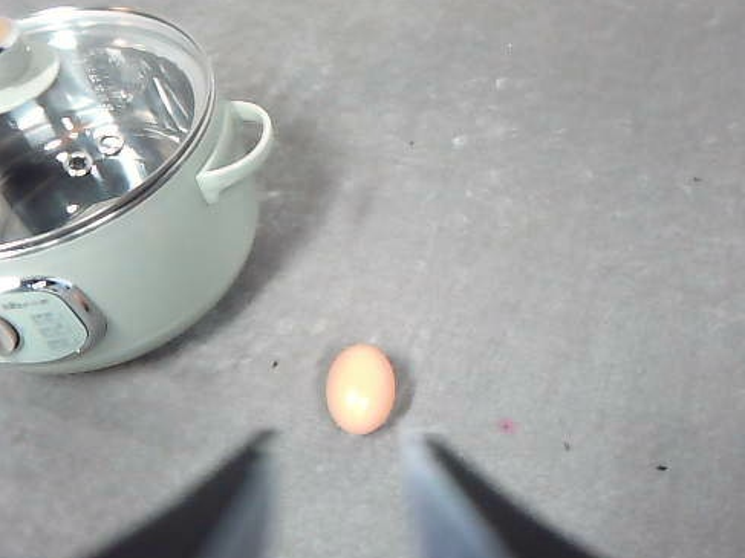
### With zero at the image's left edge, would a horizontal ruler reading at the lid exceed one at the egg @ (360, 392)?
no

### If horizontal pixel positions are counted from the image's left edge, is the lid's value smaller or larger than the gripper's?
smaller

